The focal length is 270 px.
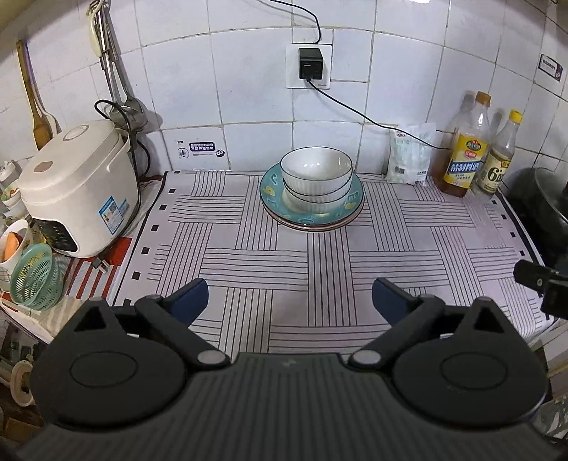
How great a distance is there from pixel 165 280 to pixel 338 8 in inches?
22.47

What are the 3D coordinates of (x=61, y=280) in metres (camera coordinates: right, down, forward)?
(-0.468, 0.120, 0.393)

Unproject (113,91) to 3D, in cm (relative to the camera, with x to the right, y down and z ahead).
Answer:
(-37.1, -28.2, 42.6)

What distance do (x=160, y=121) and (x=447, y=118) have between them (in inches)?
25.77

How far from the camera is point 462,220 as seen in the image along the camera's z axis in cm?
50.5

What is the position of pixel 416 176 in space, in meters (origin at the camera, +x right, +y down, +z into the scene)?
(0.294, -0.106, 0.548)

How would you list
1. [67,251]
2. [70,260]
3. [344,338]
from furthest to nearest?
[70,260] → [67,251] → [344,338]

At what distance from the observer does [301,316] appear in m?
0.38

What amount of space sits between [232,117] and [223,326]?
0.41 meters

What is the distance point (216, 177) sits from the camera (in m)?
0.59

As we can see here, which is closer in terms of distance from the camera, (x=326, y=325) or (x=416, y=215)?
(x=326, y=325)

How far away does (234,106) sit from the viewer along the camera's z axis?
0.51 metres

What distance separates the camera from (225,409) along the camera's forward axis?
43mm

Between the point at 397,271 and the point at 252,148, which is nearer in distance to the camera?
the point at 397,271

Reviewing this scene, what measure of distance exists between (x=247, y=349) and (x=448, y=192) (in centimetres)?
56.1

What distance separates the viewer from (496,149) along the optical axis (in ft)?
1.51

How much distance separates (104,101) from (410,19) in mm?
625

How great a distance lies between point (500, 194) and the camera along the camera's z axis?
1.861 ft

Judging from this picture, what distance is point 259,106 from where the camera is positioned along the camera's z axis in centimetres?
50.6

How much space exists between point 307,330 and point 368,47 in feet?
1.65

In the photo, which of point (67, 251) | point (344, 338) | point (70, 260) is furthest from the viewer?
point (70, 260)

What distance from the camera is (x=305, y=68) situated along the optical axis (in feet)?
1.23

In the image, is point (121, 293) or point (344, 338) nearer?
point (344, 338)
